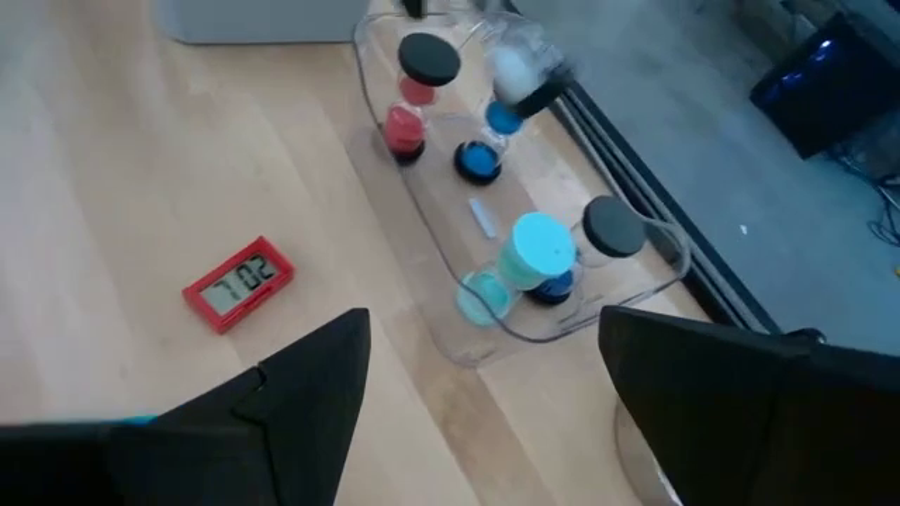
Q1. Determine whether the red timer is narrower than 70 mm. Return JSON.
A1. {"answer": true}

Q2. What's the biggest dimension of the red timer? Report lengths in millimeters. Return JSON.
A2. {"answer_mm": 62}

